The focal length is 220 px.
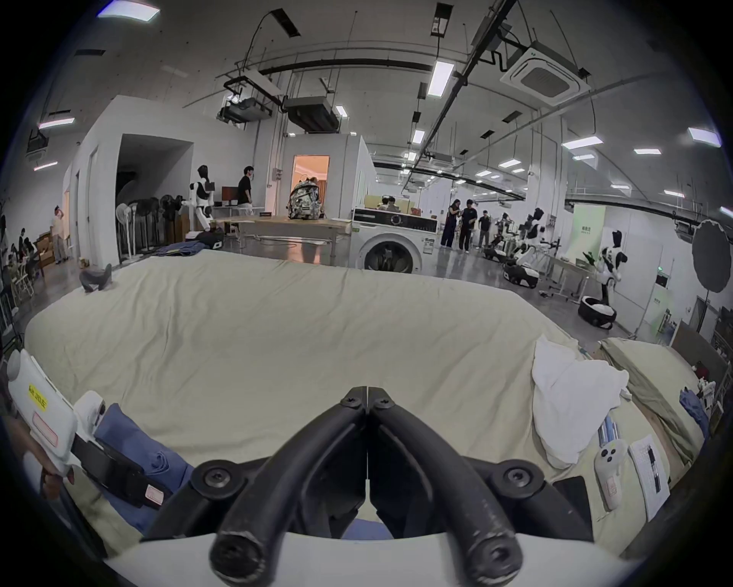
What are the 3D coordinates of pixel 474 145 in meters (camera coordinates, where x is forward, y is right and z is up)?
(6.212, 4.011, 5.495)

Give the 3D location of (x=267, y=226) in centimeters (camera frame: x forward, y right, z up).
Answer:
(138.6, -69.9, 47.4)

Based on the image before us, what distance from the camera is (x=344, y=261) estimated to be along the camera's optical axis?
63.23 inches

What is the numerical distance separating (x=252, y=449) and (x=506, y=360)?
532 mm

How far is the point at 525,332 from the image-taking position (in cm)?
56.6

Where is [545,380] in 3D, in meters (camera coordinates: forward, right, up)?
(0.348, 0.396, -0.192)

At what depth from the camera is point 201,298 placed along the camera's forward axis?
0.53m

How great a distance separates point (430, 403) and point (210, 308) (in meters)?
0.58

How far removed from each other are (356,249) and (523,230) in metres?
4.48

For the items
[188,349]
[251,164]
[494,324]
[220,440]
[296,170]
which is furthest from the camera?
[296,170]

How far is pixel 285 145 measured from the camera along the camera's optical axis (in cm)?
545.8

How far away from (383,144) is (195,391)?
28.227 ft

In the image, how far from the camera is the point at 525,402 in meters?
0.31

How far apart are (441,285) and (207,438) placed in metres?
0.92

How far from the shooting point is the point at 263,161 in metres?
5.03

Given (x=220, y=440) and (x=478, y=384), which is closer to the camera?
(x=220, y=440)

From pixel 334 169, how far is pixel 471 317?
21.211 feet

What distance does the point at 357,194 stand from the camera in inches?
253.72

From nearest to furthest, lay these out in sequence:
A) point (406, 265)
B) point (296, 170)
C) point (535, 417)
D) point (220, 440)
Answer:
point (220, 440) < point (535, 417) < point (406, 265) < point (296, 170)

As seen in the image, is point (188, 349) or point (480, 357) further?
point (480, 357)

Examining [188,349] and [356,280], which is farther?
[356,280]

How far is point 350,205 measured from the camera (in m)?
6.13

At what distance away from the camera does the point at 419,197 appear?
6922 mm
